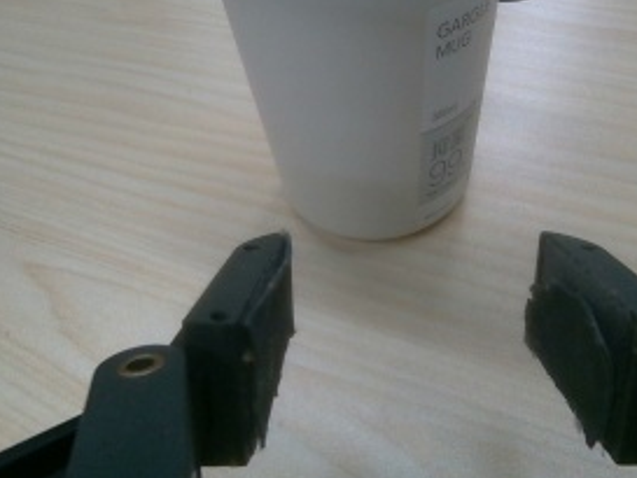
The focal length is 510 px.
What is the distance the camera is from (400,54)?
0.383ft

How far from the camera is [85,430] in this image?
2.27 inches

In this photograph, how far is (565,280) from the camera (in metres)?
0.08

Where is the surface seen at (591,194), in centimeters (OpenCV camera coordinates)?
(9.9, -1.6, 17.4)

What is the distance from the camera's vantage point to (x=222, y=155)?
215 mm

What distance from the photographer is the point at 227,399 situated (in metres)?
0.07

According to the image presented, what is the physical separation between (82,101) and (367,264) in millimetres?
171

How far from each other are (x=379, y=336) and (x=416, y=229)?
3.9 centimetres

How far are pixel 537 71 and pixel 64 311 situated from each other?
215 millimetres

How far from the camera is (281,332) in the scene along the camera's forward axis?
8.9cm

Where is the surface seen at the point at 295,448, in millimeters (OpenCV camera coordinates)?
(-6, 56, 136)

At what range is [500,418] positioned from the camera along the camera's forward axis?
0.432 feet

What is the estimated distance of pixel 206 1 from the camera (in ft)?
1.00

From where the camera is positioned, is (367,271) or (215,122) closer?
(367,271)

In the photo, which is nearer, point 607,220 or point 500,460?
point 500,460

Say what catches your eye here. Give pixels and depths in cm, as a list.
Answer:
- white mug (365, 85): 12.3 cm

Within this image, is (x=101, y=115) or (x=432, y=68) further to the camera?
(x=101, y=115)

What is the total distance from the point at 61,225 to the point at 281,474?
0.13m
